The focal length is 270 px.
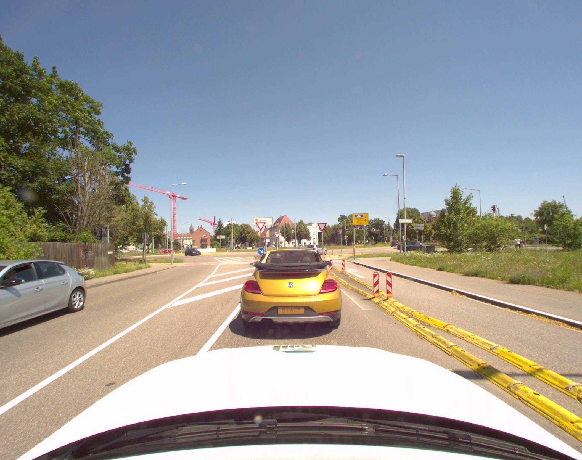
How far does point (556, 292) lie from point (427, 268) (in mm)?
7096

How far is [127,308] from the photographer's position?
6.95 meters

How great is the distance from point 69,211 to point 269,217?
14841 mm

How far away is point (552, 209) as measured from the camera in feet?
242

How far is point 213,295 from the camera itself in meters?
8.44

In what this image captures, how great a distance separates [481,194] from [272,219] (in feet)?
128

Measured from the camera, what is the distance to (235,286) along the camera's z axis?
10043 mm

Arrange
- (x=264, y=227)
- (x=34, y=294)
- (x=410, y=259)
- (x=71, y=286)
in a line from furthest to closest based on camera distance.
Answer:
(x=264, y=227) → (x=410, y=259) → (x=71, y=286) → (x=34, y=294)

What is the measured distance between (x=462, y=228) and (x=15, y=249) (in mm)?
27747

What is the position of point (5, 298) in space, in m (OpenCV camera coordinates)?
(-5.39, 1.29, 4.99)

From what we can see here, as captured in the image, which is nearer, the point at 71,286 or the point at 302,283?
the point at 302,283

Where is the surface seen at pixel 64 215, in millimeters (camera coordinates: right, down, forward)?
(-14902, -917, 17658)

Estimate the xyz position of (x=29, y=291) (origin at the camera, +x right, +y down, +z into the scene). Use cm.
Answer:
(-541, 126, 549)

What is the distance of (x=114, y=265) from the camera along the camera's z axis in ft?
60.3

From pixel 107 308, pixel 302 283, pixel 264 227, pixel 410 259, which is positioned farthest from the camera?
pixel 264 227

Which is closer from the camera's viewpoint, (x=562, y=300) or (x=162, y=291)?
(x=562, y=300)

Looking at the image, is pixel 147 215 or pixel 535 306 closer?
pixel 535 306

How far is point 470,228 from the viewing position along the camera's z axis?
924 inches

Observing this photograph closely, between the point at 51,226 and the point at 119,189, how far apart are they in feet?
27.5

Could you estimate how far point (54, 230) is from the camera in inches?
619

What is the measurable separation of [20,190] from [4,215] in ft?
14.7

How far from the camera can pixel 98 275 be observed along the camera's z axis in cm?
790

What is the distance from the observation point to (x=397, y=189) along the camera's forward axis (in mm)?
32701
